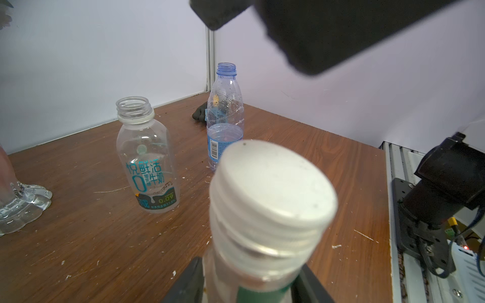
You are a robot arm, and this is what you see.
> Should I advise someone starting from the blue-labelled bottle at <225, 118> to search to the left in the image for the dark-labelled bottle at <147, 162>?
yes
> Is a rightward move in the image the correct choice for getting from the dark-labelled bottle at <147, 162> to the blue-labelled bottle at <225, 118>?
yes
